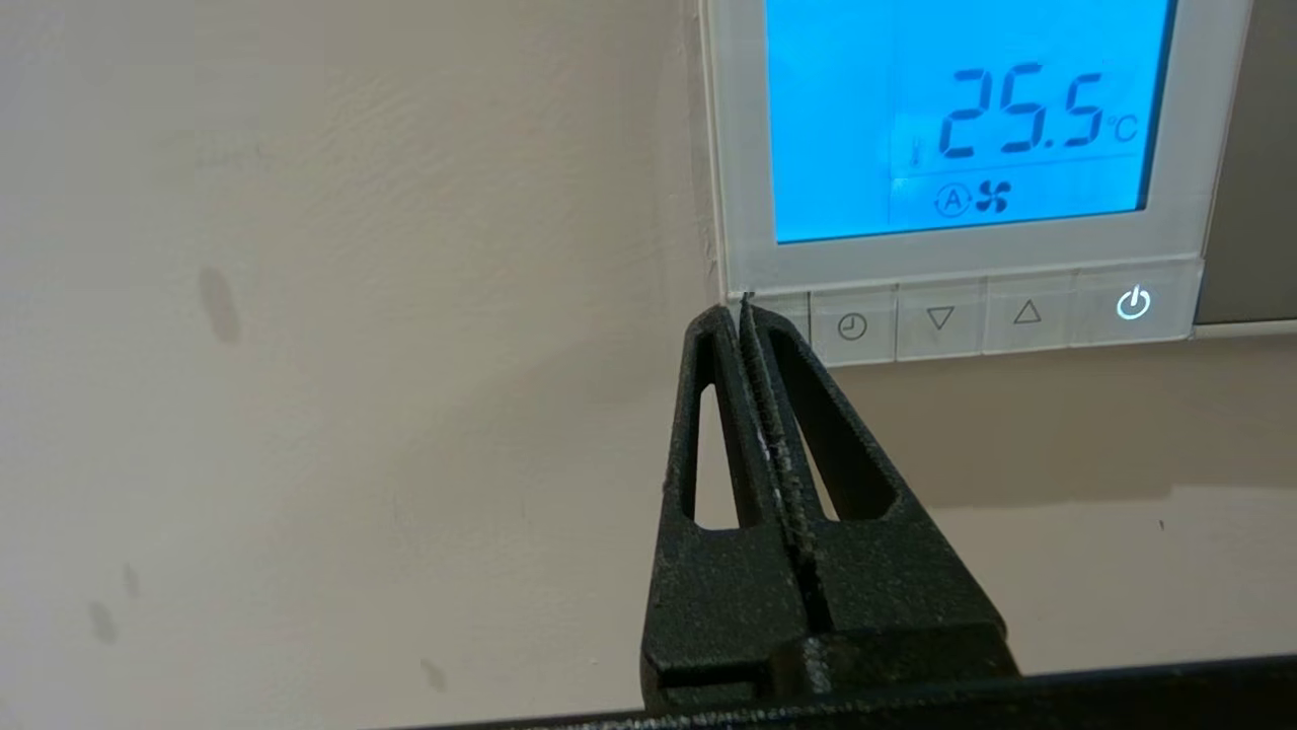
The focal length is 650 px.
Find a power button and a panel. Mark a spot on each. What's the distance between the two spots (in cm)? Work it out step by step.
Power button: at (1132, 303), depth ≈ 11.3 cm
Panel: at (739, 153), depth ≈ 11.0 cm
Difference across the image ≈ 7.4 cm
Depth difference = 11.3 - 11.0 = 0.3 cm
Total distance = √(difference across the image² + depth difference²) = √(7.4² + 0.3²) = 7.4 cm
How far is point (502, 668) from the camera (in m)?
0.167
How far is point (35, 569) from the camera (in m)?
0.163
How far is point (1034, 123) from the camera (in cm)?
10.6
